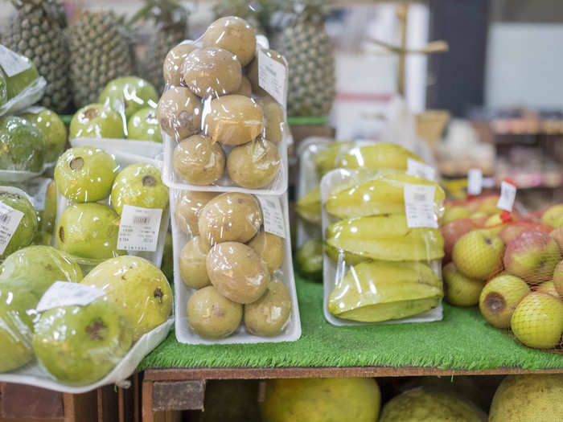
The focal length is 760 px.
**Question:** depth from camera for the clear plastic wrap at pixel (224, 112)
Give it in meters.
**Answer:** 0.830

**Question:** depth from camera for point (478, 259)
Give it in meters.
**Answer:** 0.932

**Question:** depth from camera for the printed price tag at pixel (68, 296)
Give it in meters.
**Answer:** 0.735

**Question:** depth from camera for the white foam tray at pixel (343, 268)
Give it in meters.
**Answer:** 0.939

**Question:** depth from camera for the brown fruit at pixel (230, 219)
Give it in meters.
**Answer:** 0.819

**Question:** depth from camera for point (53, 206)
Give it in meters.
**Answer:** 0.957

